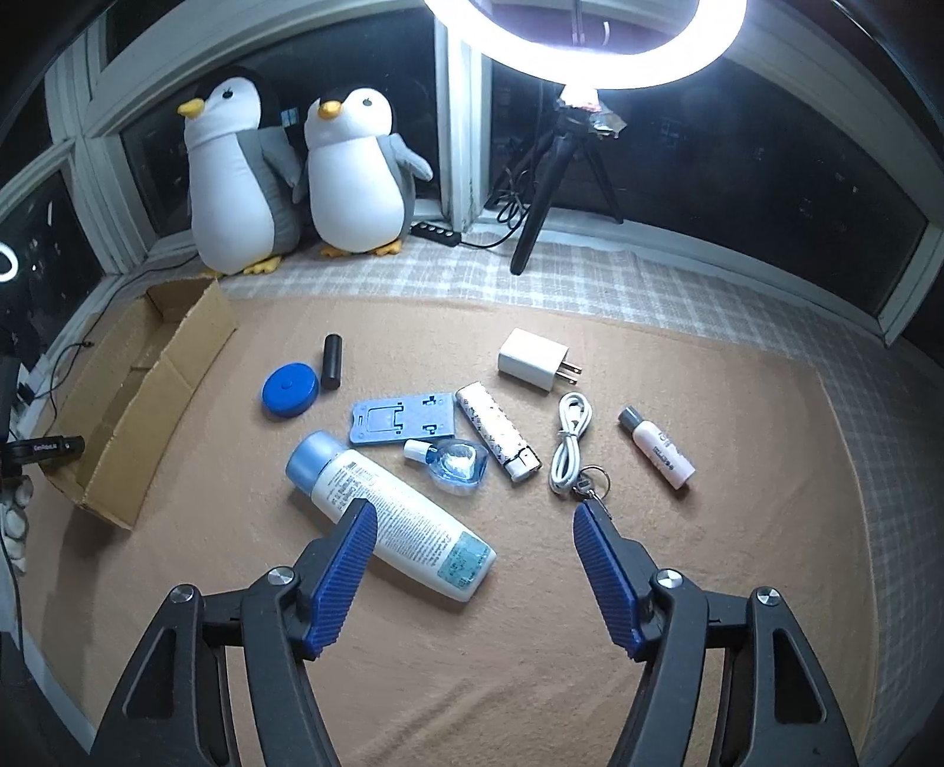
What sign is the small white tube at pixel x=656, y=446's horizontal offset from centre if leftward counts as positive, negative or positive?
Negative.

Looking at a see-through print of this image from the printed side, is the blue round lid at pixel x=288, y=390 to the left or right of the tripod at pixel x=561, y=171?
Left.

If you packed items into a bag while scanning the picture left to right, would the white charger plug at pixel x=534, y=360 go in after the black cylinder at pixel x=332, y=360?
Yes.

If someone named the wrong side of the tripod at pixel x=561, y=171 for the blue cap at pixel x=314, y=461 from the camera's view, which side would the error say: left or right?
Right.

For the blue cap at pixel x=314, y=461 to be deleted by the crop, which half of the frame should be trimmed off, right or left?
Left.

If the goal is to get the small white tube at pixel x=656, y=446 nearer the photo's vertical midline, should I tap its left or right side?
Right.

